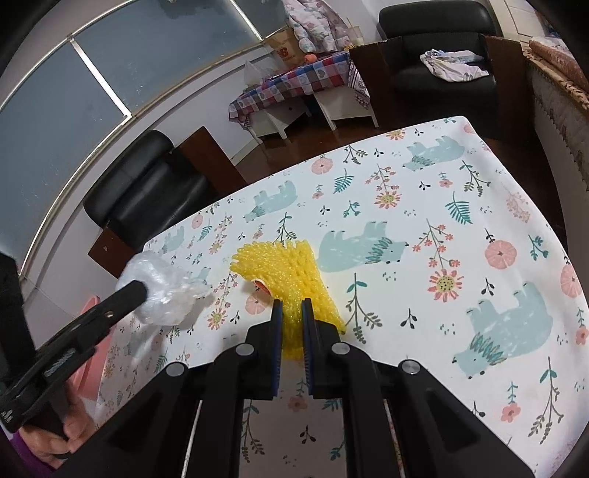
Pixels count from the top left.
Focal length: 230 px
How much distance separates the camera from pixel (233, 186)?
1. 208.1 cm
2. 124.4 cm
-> 2.
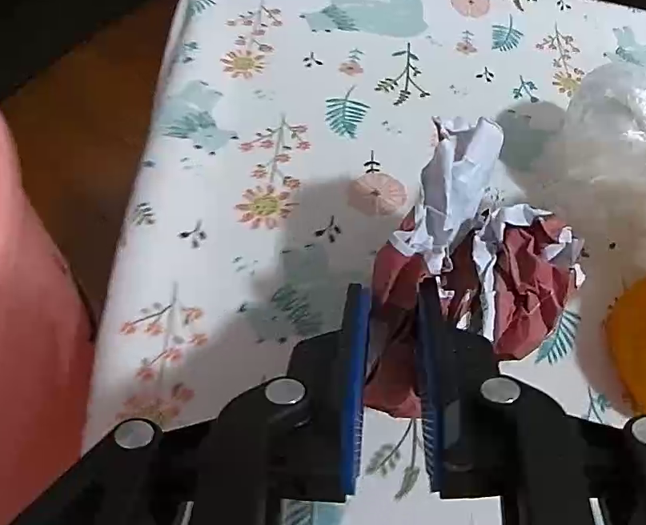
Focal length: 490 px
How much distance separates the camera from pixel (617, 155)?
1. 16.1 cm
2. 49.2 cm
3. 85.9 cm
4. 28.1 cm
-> 1.
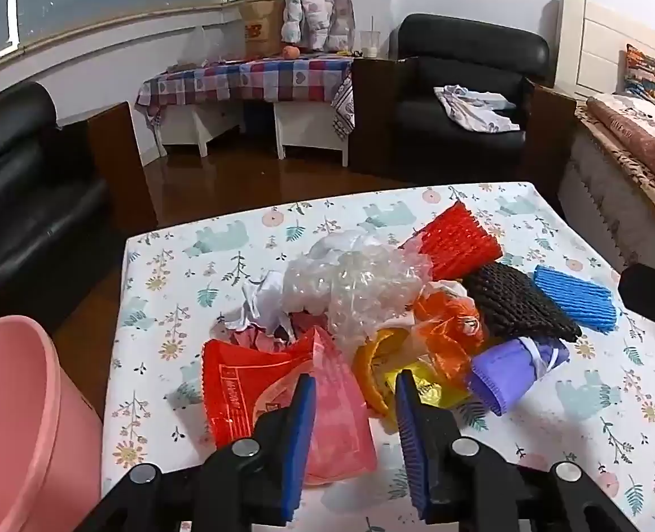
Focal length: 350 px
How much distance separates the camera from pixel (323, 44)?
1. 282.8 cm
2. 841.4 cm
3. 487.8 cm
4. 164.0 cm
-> 4.
